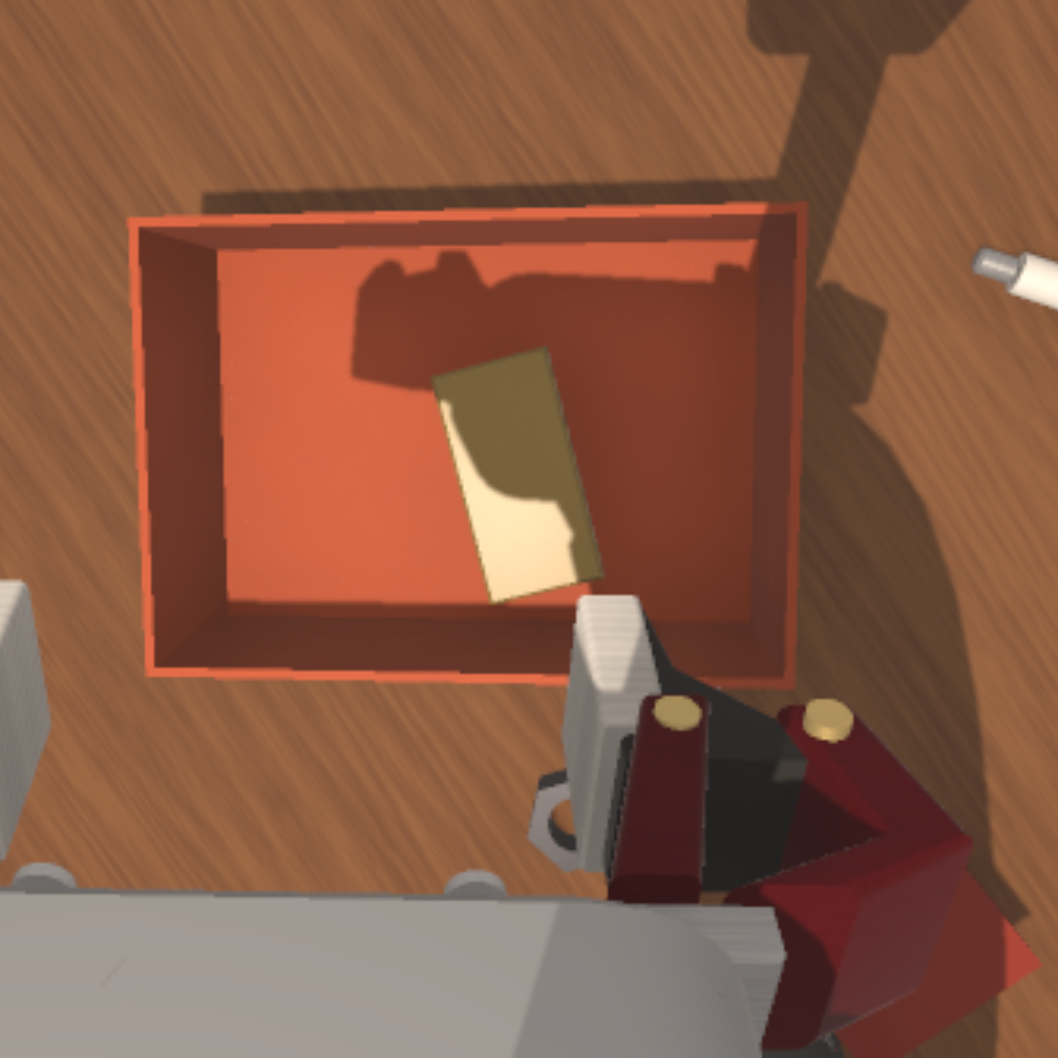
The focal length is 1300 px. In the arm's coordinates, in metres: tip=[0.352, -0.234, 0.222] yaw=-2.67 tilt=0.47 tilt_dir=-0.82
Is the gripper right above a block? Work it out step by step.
Block: pixel (517, 477)
Where the gripper would land: (493, 461)
Gap right in the image ≈ 0.009 m
Gap up in the image ≈ -0.005 m
Image right, in the arm's axes = (cos(yaw), sin(yaw)) = (cos(-2.67), sin(-2.67)) = (-0.891, -0.454)
Image up, in the arm's axes = (-sin(yaw), cos(yaw)) = (0.454, -0.891)
Move = gap right * image right + gap up * image up = 0.009 * (-0.891, -0.454) + (-0.005) * (0.454, -0.891) = (-0.010, 0.000) m
New position = tip + move = (0.352, -0.234) + (-0.010, 0.000) = (0.342, -0.234) m
Distance to move = sqrt((-0.010)^2 + 0.000^2) = 0.010 m
Lined up (within 0.02 m)? 0.010 < 0.02, so yes
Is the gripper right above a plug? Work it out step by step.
Plug: pixel (1053, 284)
Where the gripper would land: (493, 461)
Gap right in the image ≈ 0.183 m
Gap up in the image ≈ 0.064 m
Image right, in the arm's axes = (cos(yaw), sin(yaw)) = (cos(-2.67), sin(-2.67)) = (-0.891, -0.454)
Image up, in the arm's axes = (-sin(yaw), cos(yaw)) = (0.454, -0.891)
Move = gap right * image right + gap up * image up = 0.183 * (-0.891, -0.454) + 0.064 * (0.454, -0.891) = (-0.134, -0.140) m
New position = tip + move = (0.352, -0.234) + (-0.134, -0.140) = (0.218, -0.374) m
Distance to move = sqrt((-0.134)^2 + (-0.140)^2) = 0.194 m
Lined up (within 0.02 m)? 0.194 >= 0.02, so no
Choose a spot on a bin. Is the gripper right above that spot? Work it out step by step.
Bin: pixel (354, 458)
Where the gripper would land: (493, 461)
Gap right in the image ≈ -0.052 m
Gap up in the image ≈ -0.003 m
Image right, in the arm's axes = (cos(yaw), sin(yaw)) = (cos(-2.67), sin(-2.67)) = (-0.891, -0.454)
Image up, in the arm's axes = (-sin(yaw), cos(yaw)) = (0.454, -0.891)
Move = gap right * image right + gap up * image up = -0.052 * (-0.891, -0.454) + (-0.003) * (0.454, -0.891) = (0.045, 0.026) m
New position = tip + move = (0.352, -0.234) + (0.045, 0.026) = (0.397, -0.208) m
Distance to move = sqrt(0.045^2 + 0.026^2) = 0.052 m
Lined up (within 0.02 m)? 0.052 >= 0.02, so no
